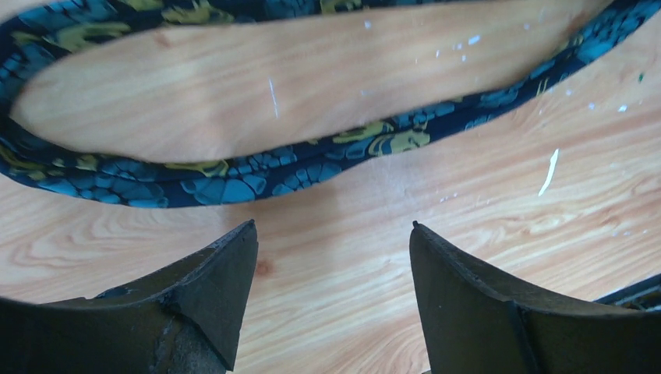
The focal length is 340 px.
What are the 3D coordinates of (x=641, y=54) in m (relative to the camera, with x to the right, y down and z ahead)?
(0.215, -0.096, 0.235)

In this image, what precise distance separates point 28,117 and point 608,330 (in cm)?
24.6

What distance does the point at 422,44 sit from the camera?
0.208m

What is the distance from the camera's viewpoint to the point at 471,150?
22.3cm

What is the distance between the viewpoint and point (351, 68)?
0.663 ft

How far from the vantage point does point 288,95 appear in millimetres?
198

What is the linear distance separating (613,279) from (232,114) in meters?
0.304

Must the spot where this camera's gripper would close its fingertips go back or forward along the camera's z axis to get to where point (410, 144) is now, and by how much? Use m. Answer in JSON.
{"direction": "forward", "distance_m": 0.038}

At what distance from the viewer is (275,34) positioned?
0.192 metres

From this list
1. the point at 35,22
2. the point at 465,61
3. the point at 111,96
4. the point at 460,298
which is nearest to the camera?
the point at 460,298

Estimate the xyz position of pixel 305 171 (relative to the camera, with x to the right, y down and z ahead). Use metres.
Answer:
(-0.017, -0.010, 0.184)

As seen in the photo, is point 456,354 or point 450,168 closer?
point 456,354

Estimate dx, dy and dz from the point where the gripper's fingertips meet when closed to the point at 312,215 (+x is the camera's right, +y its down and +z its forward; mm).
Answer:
(-14, -2, 61)

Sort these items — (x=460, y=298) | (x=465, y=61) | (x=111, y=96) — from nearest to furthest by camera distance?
(x=460, y=298) → (x=111, y=96) → (x=465, y=61)

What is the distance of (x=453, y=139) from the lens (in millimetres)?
220

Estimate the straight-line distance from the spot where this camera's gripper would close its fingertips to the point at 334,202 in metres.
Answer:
0.063

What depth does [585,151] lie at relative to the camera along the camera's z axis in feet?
0.782

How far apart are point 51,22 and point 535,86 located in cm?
26.3

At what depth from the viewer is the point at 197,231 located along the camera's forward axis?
200 mm

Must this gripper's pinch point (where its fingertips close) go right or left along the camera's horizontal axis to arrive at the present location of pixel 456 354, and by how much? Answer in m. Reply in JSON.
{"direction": "right", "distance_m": 0.035}

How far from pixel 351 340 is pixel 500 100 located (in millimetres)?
184

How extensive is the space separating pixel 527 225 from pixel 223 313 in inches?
8.59

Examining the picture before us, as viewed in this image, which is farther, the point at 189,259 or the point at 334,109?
the point at 334,109

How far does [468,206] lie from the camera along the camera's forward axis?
0.749ft

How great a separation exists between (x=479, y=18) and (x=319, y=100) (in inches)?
4.55

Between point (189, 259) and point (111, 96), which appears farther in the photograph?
point (111, 96)

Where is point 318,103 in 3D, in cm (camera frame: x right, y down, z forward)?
(-1.1, -5.2, 20.2)
